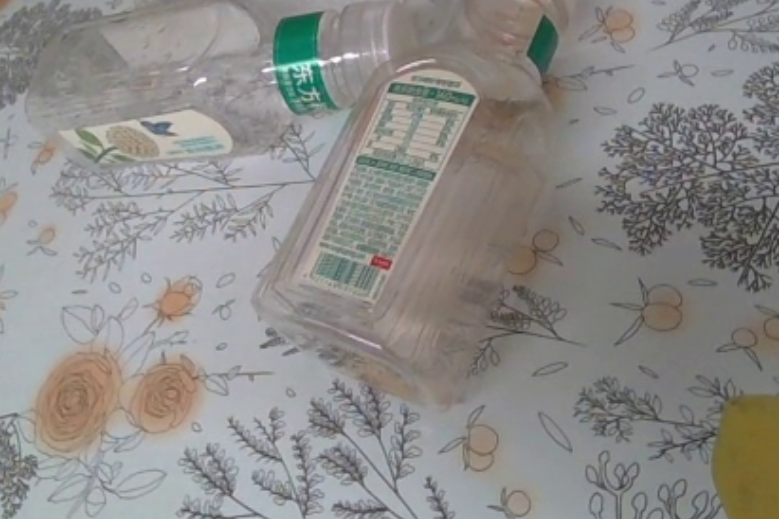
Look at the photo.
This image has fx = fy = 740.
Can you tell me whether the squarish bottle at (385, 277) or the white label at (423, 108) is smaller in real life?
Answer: the white label
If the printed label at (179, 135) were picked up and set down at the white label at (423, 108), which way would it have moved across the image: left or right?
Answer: right
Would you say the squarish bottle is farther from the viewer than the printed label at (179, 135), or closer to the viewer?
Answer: closer
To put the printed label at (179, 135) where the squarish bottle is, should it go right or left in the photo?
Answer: right
